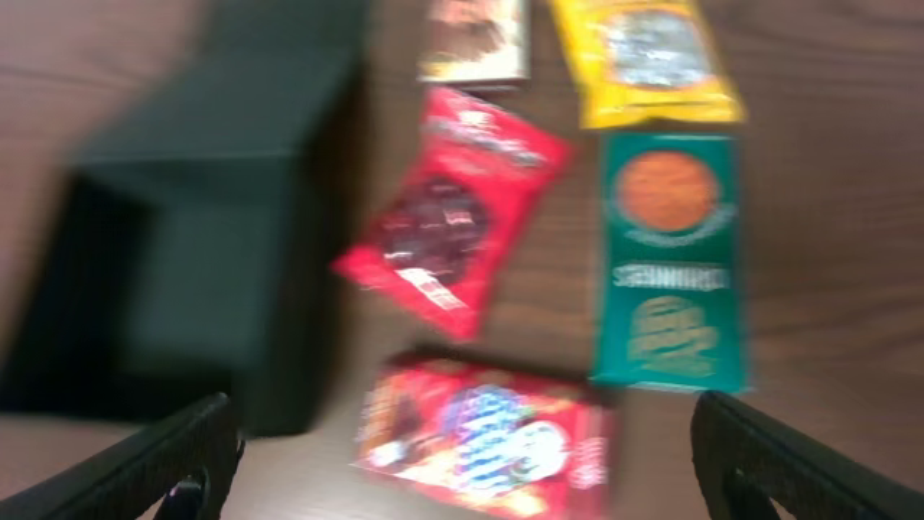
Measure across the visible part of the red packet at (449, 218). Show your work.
True size ≈ 16.6 cm
Endpoints: (402, 305), (507, 112)
Size in pixels = √((507 - 402)² + (305 - 112)²) = 220 px
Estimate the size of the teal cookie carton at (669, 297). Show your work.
True size ≈ 15.8 cm
Endpoints: (668, 388), (673, 134)
Size in pixels = √((673 - 668)² + (388 - 134)²) = 254 px
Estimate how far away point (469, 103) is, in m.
0.362
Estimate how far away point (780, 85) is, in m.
0.343
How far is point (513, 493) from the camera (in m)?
0.256
